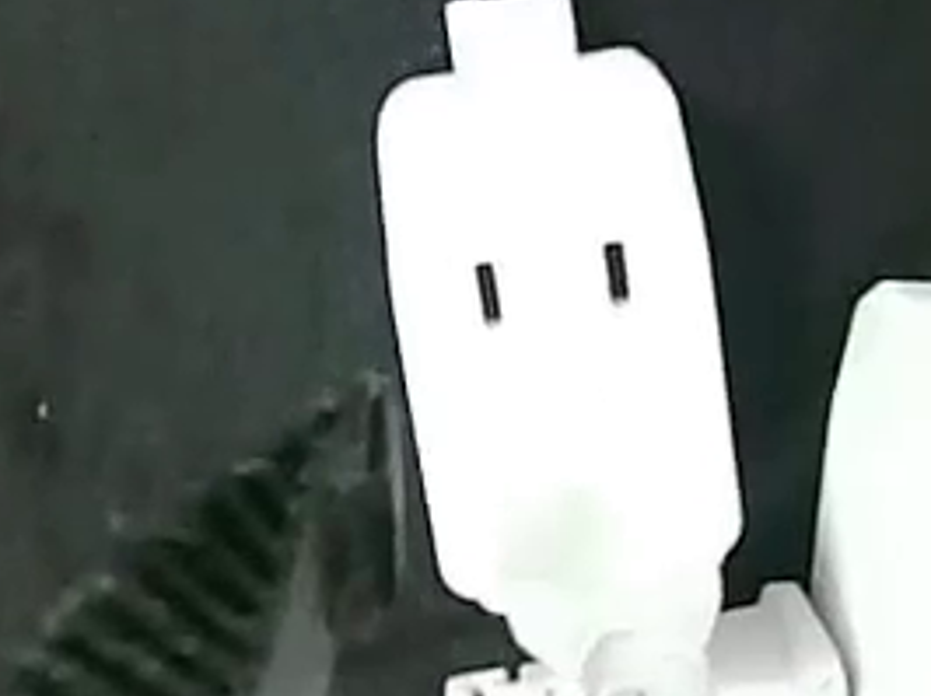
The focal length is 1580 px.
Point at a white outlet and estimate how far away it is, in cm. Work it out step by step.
Pixel: (554, 330)
Endpoints: (402, 354), (716, 305)
Span in pixels = sqrt((716 - 402)**2 + (354 - 305)**2) = 318 px
Actual span ~ 2.8 cm
Depth = focal length * actual span / span in pixels = 1580 * 2.8 / 318 = 13.9 cm
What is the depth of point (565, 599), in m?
0.141
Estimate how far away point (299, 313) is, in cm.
16.4
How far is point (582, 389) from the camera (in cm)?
14.0
